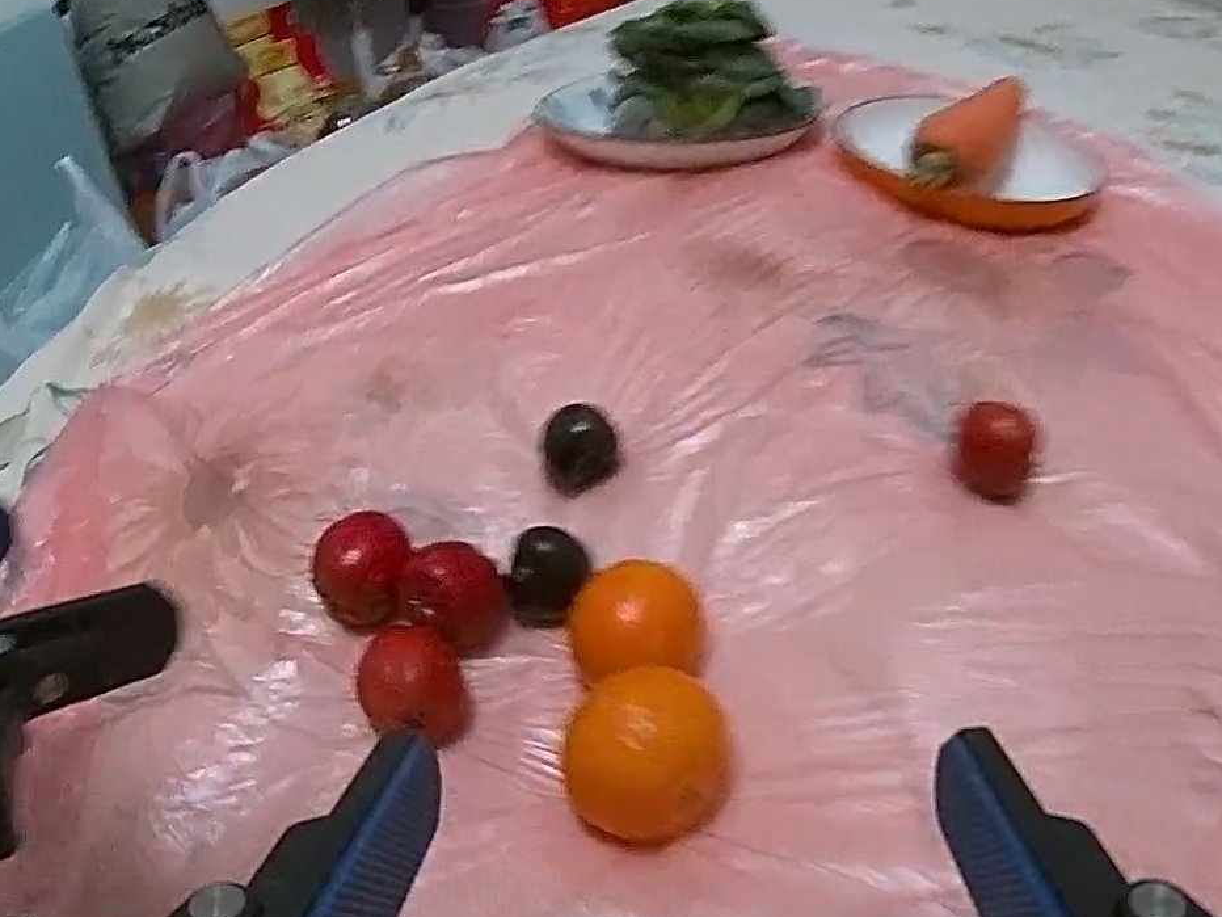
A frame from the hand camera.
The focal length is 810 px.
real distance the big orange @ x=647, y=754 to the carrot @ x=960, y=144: 37 centimeters.
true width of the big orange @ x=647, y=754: 4 centimeters.
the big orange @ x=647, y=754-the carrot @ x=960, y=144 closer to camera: The big orange.
